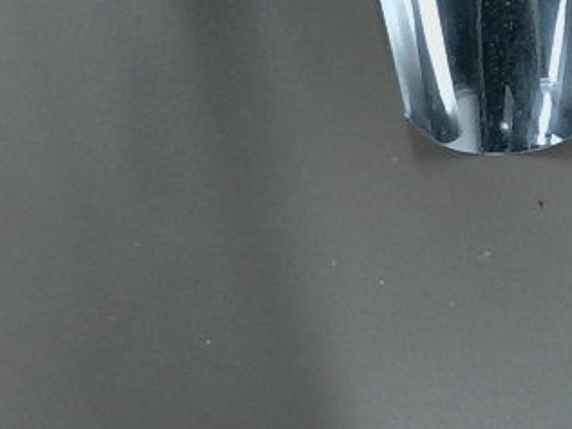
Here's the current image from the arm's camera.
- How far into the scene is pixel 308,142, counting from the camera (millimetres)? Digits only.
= 305
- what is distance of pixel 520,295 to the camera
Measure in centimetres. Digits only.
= 29.7
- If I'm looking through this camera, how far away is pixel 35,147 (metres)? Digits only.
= 0.318
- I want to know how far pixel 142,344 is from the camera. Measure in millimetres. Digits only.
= 317
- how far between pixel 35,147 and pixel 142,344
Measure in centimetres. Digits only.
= 8.2
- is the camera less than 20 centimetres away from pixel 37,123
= no
